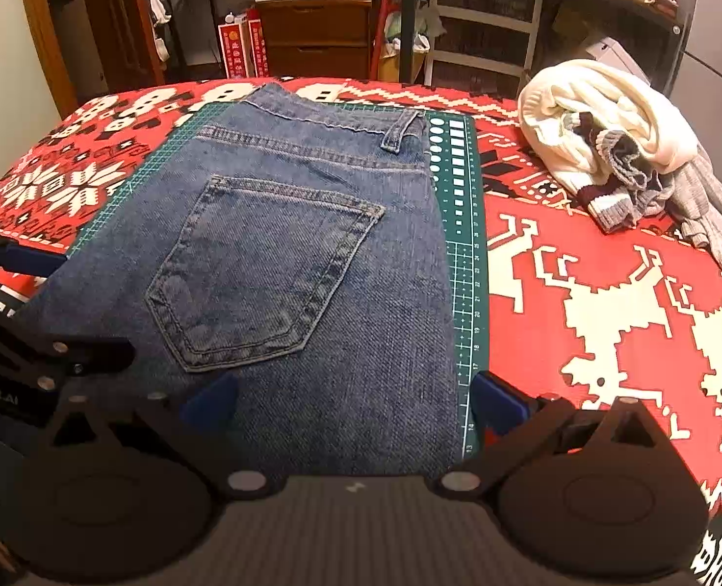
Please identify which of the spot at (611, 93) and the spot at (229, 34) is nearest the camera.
spot at (611, 93)
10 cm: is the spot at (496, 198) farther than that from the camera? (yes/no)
yes
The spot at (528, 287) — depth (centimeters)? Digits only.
19.7
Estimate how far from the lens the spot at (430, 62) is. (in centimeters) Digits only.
128.8
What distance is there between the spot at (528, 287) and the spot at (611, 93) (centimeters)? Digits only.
19.6
